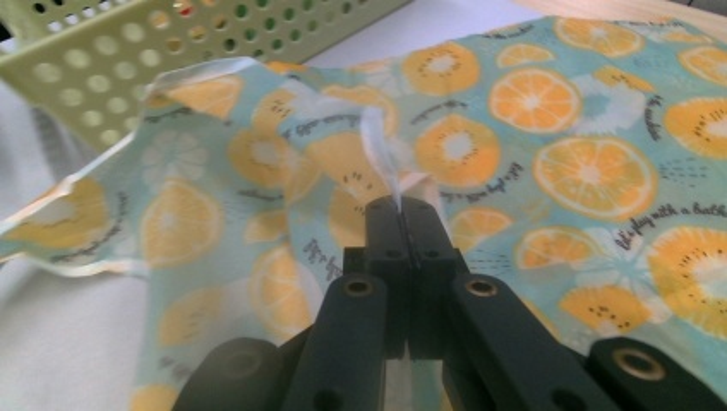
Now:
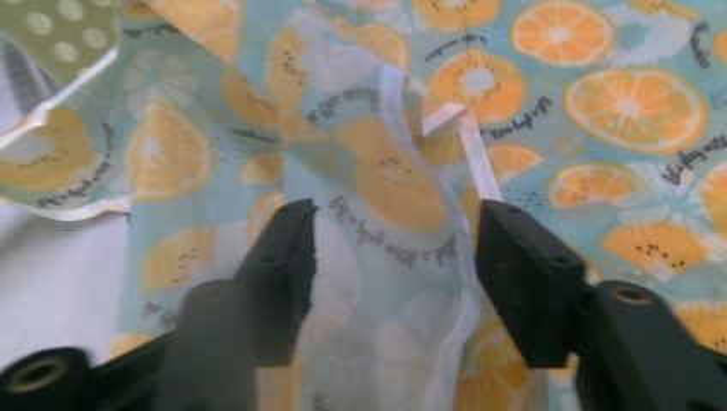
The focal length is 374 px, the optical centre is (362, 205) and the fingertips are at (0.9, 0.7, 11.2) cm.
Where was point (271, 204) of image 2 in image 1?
[272, 261]
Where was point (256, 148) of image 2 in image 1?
[258, 207]
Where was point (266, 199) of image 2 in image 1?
[267, 256]
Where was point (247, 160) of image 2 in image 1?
[250, 220]
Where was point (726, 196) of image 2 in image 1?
[668, 261]
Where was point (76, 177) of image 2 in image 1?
[88, 237]
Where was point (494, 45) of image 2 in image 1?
[473, 111]
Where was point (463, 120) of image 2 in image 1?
[427, 187]
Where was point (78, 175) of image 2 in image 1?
[90, 236]
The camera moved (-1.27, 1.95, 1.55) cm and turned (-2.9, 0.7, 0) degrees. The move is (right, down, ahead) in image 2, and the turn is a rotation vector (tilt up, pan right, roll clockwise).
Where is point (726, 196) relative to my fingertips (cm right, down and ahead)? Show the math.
In image 1: (668, 261)
Lens distortion: small
With the camera's turn undone = (668, 261) rotated by (2.9, -0.7, 0) degrees = (659, 241)
Parallax in x = 659 - 726 = -67 px
Pixels from centre = 659 - 362 = 297 px
Depth = (focal length · move right - pixels from centre · move ahead) / parallax = (374 · (-1.27) - 297 · 1.55) / (-67) = (-474.98 - 460.35) / (-67) = -935.33 / (-67) = 14.0 cm
Right of the camera = (x - centre x) · depth / focal length = (726 - 362) · 14.0 / 374 = 13.6 cm
Down from the camera = (y - centre y) · depth / focal length = (196 - 205) · 14.0 / 374 = -0.3 cm
Offset = (right, down, depth) - fingertips = (13.6, -0.3, 14.0) - (0.9, 0.7, 11.2) = (12.7, -1.0, 2.8) cm
Between the fingers? no
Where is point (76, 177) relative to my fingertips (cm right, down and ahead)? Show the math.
In image 1: (88, 237)
Lens distortion: small
With the camera's turn undone = (88, 237) rotated by (2.9, -0.7, 0) degrees = (82, 218)
Parallax in y = 218 - 177 = 41 px
Pixels from centre = 218 - 205 = 13 px
Depth = (focal length · move down - pixels from centre · move ahead) / parallax = (374 · 1.95 - 13 · 1.55) / 41 = (729.3 - 20.15) / 41 = 709.15 / 41 = 17.3 cm
Right of the camera ≈ -13.4 cm
Down from the camera ≈ -1.3 cm
Offset = (right, down, depth) - fingertips = (-13.4, -1.3, 17.3) - (0.9, 0.7, 11.2) = (-14.3, -2.0, 6.1) cm
Between the fingers? no
